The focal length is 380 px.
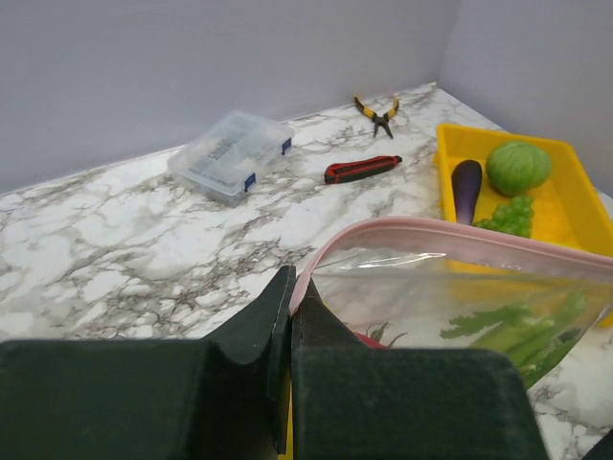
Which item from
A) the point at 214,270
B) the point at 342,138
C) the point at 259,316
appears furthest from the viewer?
the point at 342,138

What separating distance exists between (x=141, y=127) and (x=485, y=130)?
2.044 feet

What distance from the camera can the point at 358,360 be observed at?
32 mm

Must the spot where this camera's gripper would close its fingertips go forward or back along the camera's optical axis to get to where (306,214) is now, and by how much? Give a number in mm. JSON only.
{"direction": "forward", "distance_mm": 457}

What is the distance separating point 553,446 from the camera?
0.395m

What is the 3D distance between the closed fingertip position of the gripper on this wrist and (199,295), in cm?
37.3

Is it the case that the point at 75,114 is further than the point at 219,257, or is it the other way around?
the point at 75,114

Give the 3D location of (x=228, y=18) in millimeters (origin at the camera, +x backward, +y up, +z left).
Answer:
(-599, 348, 130)

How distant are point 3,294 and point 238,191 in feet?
1.096

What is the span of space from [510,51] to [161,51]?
2.281ft

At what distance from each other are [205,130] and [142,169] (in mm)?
141

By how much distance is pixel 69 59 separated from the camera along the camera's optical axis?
527 mm

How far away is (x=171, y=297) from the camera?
0.486m

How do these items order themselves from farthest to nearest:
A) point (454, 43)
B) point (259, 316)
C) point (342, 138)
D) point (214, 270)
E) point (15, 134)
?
point (454, 43)
point (342, 138)
point (15, 134)
point (214, 270)
point (259, 316)

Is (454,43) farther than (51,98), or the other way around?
(454,43)

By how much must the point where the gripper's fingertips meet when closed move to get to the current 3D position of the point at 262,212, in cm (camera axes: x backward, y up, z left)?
(-45.4, 5.5, 6.8)

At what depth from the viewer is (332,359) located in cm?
3.2

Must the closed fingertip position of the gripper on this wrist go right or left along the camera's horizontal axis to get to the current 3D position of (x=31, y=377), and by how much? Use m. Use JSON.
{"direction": "left", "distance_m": 0.017}

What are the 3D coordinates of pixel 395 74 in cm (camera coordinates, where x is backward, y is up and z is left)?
(-87.7, 37.7, -20.2)

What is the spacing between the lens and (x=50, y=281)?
0.490 metres

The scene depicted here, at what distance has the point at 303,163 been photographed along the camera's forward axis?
2.277 ft

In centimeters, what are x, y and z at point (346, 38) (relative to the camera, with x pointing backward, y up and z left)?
(-74.1, 38.9, -7.4)

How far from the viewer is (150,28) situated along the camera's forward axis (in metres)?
0.553

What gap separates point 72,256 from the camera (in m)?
0.520

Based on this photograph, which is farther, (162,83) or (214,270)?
(162,83)

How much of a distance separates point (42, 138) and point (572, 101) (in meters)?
0.943

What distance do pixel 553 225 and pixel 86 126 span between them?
78.4 centimetres
